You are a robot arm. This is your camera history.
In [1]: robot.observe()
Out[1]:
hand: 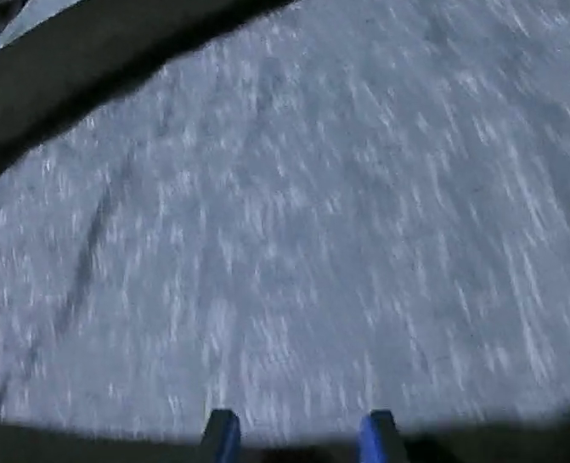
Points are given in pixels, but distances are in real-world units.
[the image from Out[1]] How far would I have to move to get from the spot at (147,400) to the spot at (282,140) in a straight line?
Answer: Approx. 126 mm.
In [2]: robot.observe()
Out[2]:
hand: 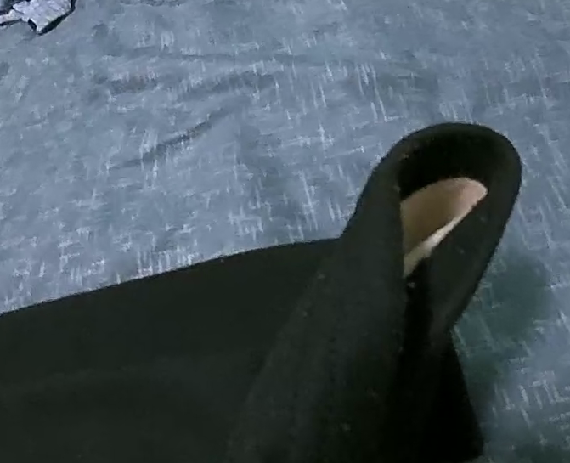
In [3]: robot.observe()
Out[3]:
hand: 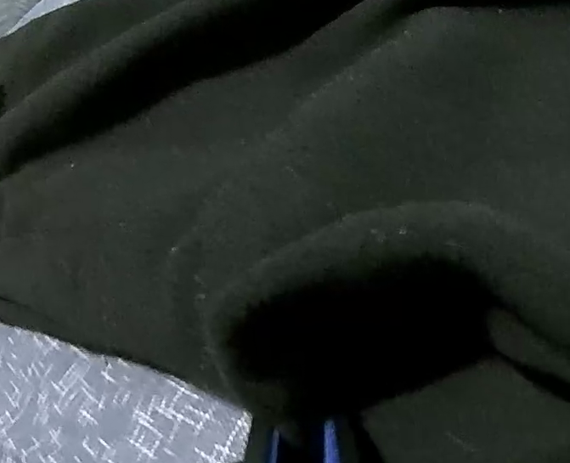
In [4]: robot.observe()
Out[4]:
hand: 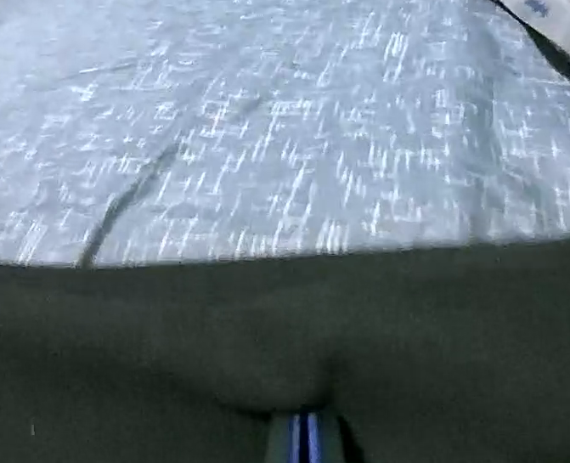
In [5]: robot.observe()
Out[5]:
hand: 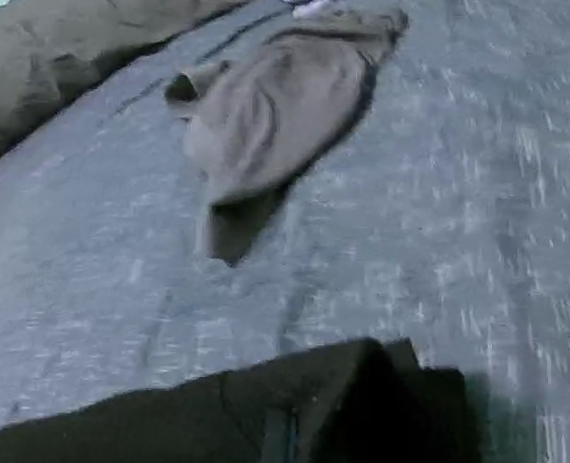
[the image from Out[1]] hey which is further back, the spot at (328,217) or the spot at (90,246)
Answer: The spot at (90,246).
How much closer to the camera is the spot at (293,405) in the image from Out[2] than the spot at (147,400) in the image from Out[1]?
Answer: 96 mm.
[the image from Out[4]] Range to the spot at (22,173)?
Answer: Approx. 256 mm.
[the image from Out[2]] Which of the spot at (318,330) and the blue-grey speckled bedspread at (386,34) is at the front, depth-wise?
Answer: The spot at (318,330).
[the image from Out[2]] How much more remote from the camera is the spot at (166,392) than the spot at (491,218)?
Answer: Approx. 62 mm.
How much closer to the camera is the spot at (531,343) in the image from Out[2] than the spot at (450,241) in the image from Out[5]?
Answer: 37 mm.
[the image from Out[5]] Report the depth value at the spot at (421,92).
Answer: Approx. 319 mm.
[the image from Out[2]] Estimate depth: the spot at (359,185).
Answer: Approx. 270 mm.
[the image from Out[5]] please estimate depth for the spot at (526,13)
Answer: Approx. 314 mm.
